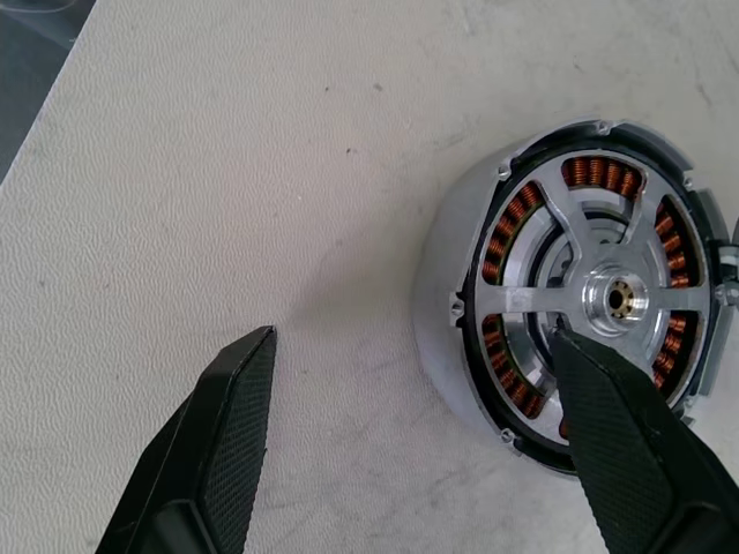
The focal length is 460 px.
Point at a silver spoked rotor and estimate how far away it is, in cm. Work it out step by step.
Pixel: (577, 304)
Endpoints: (525, 454), (628, 122)
Span in the image = sqrt((628 - 525)**2 + (454 - 122)**2) = 348 px
Real span ~ 8.4 cm
Depth = focal length * real span / span in the image = 460 * 8.4 / 348 = 11.1 cm
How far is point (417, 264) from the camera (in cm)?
11.9
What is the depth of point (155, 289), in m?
0.098
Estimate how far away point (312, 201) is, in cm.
11.0
